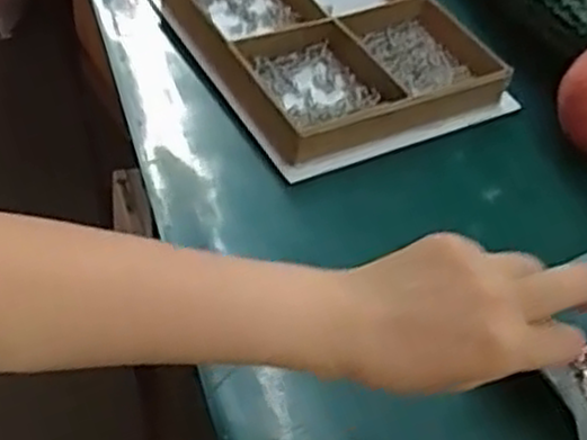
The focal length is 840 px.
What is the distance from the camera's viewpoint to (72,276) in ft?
1.203

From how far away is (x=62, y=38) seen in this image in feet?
5.270

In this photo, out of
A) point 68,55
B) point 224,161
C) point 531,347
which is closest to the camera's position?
point 531,347

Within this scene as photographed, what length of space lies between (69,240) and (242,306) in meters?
0.086

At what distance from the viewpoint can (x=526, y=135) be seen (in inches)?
27.12

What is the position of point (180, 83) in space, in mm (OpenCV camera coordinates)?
(-91, -109, 672)

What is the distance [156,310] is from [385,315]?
0.343ft

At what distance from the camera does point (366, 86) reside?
0.679m

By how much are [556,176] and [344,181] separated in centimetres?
16.7

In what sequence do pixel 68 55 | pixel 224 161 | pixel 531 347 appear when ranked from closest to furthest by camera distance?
pixel 531 347, pixel 224 161, pixel 68 55

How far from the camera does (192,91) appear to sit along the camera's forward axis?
2.200 feet

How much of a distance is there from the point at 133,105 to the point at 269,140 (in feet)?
0.350

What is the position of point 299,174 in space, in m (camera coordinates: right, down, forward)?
(0.003, -0.033, 0.618)

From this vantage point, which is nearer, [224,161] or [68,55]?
[224,161]

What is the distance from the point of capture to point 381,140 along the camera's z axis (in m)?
0.649

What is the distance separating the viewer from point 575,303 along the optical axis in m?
0.386

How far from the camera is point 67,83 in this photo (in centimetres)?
158.7

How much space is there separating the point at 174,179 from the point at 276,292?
225 mm

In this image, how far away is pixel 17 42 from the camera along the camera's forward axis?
162.1 centimetres

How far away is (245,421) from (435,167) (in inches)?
10.12

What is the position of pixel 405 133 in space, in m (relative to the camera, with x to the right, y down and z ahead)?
(0.083, -0.066, 0.659)
